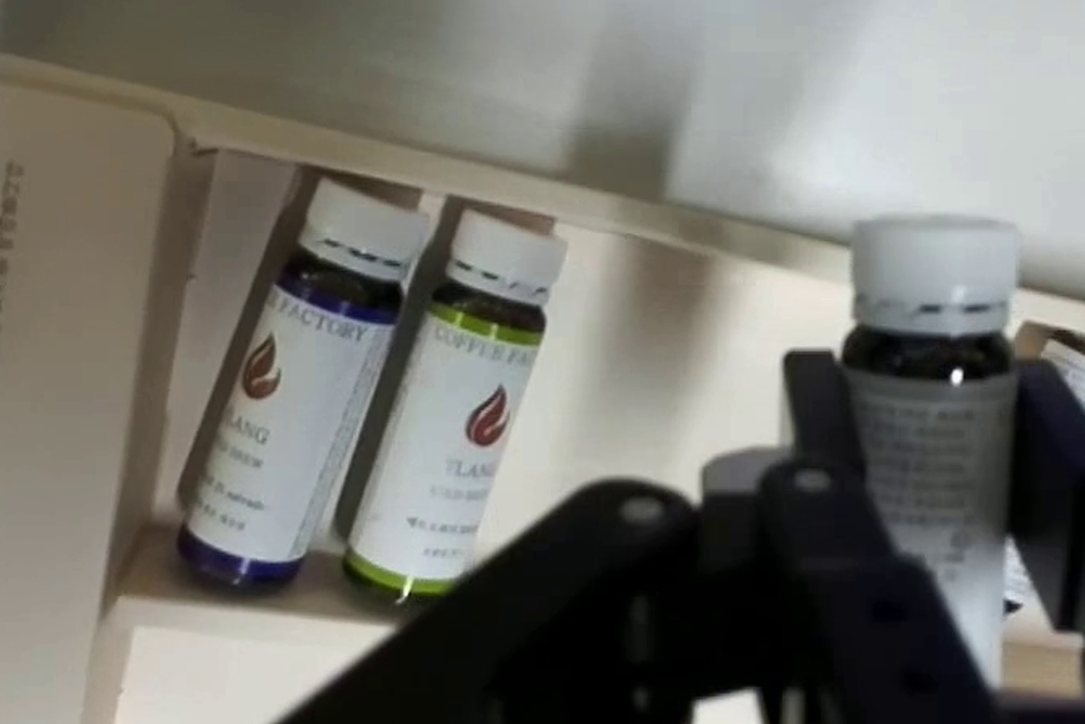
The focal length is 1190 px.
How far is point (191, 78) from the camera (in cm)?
23.0
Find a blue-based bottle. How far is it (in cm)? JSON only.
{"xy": [293, 413], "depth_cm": 22.0}
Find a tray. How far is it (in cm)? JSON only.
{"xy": [10, 362], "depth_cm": 20.3}
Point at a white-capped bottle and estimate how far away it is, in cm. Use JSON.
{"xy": [935, 444], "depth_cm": 15.3}
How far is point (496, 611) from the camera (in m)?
0.104
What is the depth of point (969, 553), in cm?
15.5
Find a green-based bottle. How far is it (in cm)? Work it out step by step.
Location: (452, 426)
Edge pixels: (393, 590), (521, 225)
Span in pixels = √((521 − 393)² + (590 − 225)²) = 387 px
Actual span ≈ 7.5 cm
Depth = focal length × actual span / span in pixels = 1190 × 7.5 / 387 = 23.1 cm
